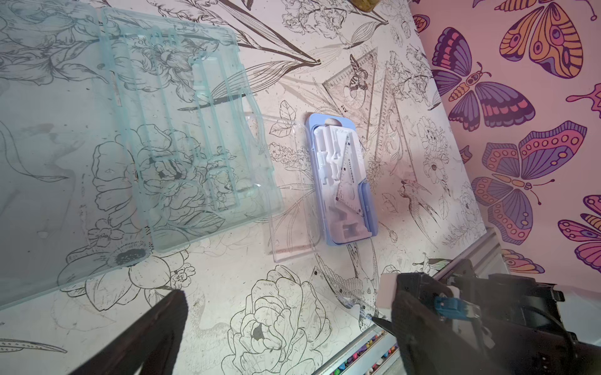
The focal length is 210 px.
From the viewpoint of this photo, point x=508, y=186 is 56.7 centimeters away.
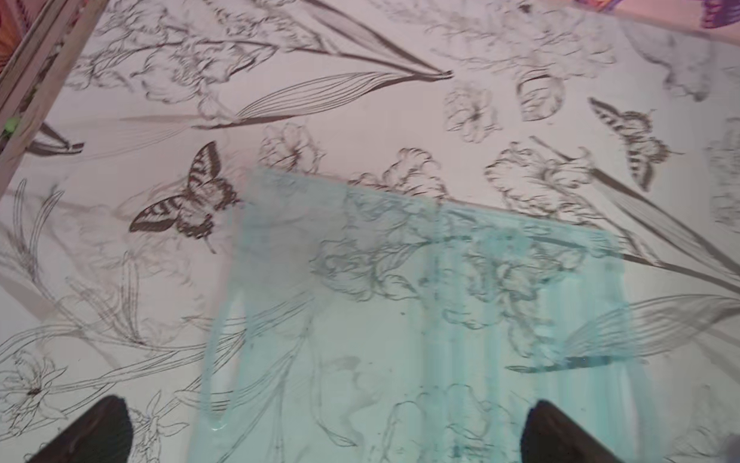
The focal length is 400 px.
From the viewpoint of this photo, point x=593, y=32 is 45.3 centimeters away.
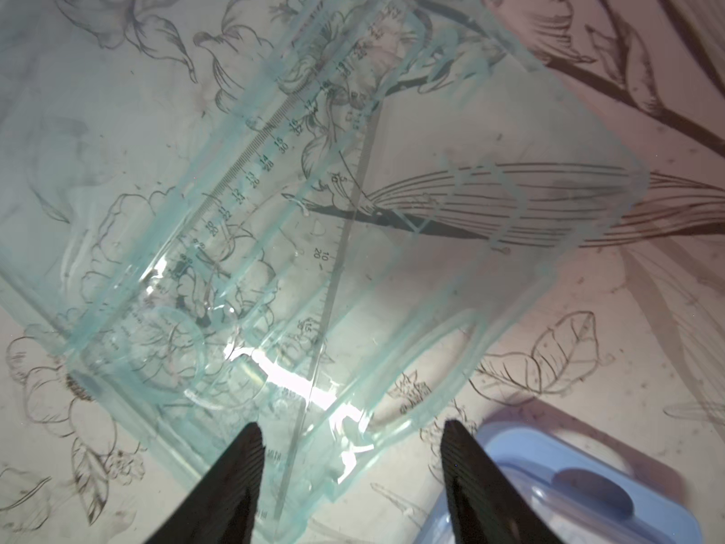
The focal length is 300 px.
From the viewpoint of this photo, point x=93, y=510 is 18.2 centimeters away.
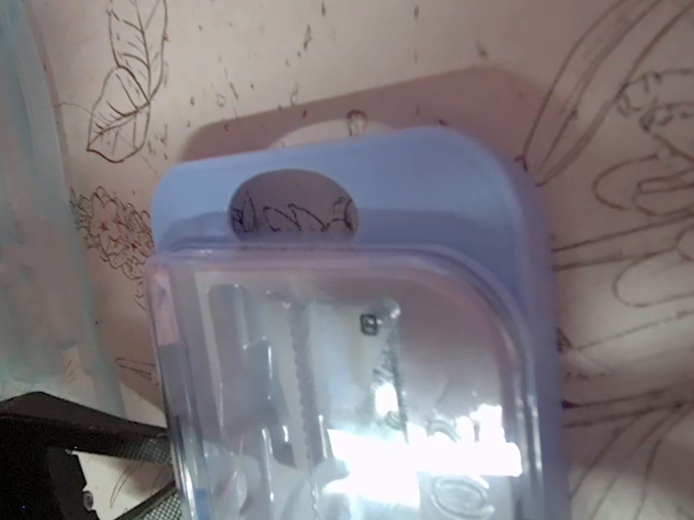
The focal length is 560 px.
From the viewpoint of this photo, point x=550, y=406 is 11.2 centimeters away.
